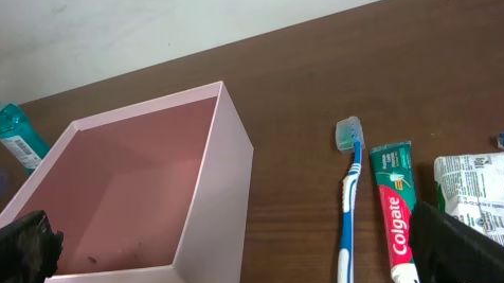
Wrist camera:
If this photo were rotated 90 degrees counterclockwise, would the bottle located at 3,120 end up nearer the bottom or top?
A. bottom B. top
A

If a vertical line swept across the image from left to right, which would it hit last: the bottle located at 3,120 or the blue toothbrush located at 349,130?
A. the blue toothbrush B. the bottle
A

